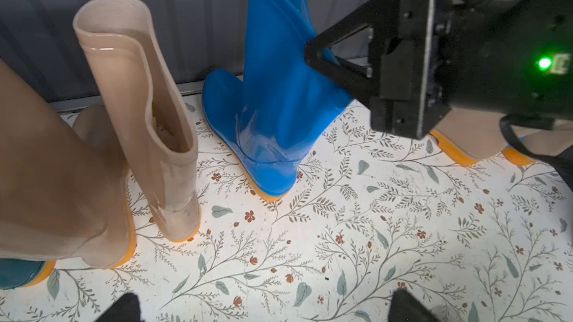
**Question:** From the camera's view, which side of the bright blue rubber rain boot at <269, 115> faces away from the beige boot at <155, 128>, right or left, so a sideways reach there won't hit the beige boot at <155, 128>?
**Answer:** Right.

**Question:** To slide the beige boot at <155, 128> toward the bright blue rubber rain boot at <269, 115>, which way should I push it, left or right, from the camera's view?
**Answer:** Right.

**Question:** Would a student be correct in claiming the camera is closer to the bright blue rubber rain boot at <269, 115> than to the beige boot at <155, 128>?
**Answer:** No.

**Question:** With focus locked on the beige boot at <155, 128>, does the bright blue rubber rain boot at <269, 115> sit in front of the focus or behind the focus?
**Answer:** Behind the focus.

